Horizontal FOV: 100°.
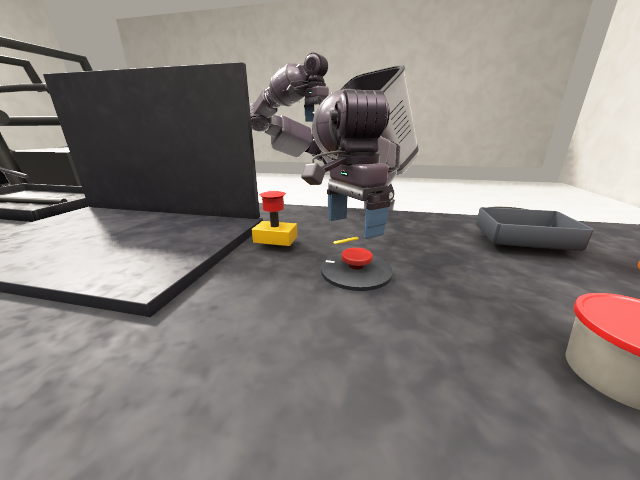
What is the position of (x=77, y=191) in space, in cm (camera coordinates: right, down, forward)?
(-102.7, -20.5, 114.5)

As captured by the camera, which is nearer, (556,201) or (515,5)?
(556,201)

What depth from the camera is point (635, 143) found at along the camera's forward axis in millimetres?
4338

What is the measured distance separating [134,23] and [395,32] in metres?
8.689

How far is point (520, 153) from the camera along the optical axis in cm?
813.1

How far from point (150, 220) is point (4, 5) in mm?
10693

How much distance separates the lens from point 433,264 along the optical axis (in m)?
0.565

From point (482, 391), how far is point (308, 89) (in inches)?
40.81

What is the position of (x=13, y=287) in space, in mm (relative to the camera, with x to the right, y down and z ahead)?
(-522, 81, 460)

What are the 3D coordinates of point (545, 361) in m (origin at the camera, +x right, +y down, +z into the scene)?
(0.277, 0.149, 0.332)

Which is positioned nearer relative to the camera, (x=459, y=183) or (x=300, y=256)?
(x=300, y=256)

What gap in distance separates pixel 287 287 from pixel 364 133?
0.288 m

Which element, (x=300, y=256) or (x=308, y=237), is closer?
(x=300, y=256)

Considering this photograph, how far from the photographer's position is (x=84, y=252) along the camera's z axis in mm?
569

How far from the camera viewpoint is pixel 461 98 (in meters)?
7.940

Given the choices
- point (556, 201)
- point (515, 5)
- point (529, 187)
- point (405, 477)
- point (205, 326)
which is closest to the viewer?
point (405, 477)

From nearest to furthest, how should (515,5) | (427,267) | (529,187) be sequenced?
(427,267)
(529,187)
(515,5)

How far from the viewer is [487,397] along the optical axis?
0.288 metres

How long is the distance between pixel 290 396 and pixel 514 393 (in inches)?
9.52

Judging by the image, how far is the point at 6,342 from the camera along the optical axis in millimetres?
365

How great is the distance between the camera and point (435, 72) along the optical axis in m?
7.843

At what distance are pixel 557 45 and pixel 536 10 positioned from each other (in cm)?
104.2

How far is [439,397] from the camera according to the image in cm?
28.8
